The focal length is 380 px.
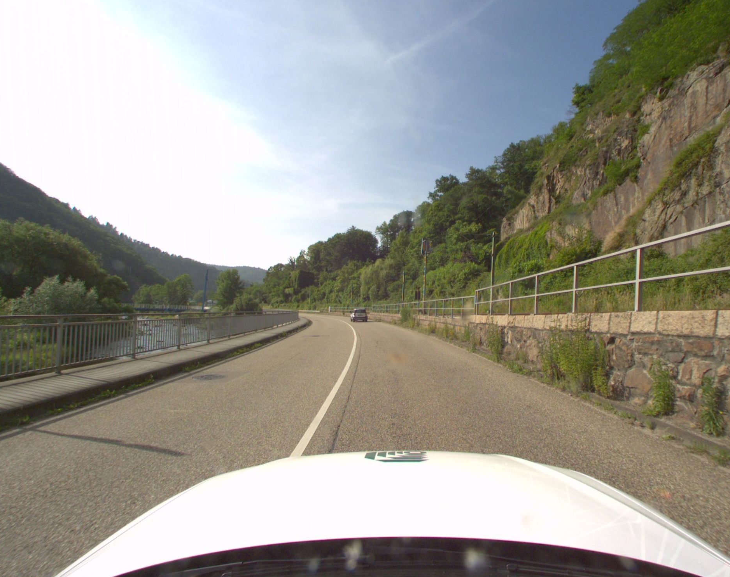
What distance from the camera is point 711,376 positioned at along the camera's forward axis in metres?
4.00

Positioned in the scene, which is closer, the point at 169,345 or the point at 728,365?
the point at 728,365

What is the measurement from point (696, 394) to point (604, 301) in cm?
1618

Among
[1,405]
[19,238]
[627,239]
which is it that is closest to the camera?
[1,405]

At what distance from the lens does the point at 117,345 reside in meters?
9.96

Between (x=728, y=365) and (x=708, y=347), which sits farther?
(x=708, y=347)

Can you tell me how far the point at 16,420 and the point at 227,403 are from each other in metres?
2.72

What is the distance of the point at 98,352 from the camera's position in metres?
9.31

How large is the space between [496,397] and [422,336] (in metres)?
13.8

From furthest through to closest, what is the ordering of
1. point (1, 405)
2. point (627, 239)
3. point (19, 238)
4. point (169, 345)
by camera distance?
point (19, 238), point (627, 239), point (169, 345), point (1, 405)

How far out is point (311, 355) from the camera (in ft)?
43.6

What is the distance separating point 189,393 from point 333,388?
2756 millimetres

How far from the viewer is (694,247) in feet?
54.2

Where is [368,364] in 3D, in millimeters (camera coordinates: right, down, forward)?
(157, 2146, 10654)

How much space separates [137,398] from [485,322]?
1069 centimetres

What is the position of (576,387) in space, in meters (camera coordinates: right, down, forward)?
(3.65, 1.68, 6.16)

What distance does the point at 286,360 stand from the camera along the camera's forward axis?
11.9 m

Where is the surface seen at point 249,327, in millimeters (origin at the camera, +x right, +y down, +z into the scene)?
(-6273, 2158, 21292)

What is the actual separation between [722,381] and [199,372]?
1025 centimetres

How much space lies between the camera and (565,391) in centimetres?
643

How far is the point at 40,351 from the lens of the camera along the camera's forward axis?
25.7 feet

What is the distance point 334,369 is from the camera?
10.0 m

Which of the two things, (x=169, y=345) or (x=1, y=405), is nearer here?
(x=1, y=405)
